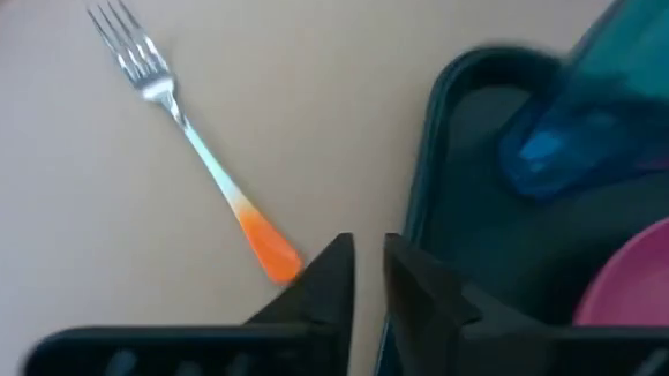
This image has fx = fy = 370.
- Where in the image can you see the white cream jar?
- I don't see a white cream jar.
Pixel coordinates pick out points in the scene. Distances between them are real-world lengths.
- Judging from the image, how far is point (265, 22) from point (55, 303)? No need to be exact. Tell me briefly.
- Just about 23 centimetres.
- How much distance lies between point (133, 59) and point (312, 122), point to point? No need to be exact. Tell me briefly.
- It's about 13 centimetres.
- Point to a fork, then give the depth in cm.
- (265, 243), 22 centimetres
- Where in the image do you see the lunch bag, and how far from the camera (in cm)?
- This photo doesn't show any lunch bag.
